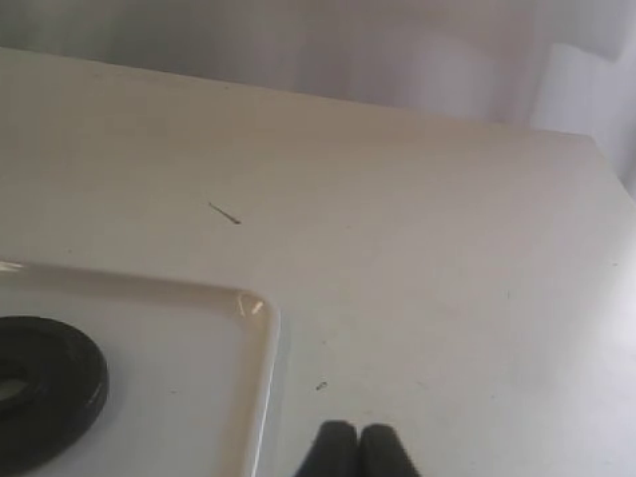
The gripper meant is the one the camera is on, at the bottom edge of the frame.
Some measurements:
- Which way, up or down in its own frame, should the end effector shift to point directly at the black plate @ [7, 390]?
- Down.
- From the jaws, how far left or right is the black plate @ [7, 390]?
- Left 16.7 centimetres.
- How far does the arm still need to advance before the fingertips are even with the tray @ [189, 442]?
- About 17.7 centimetres.
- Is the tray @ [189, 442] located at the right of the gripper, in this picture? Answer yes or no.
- No.
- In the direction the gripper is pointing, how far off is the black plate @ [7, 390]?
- About 18.5 centimetres.
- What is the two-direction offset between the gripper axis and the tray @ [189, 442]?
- Left 8.1 centimetres / down 11.0 centimetres.
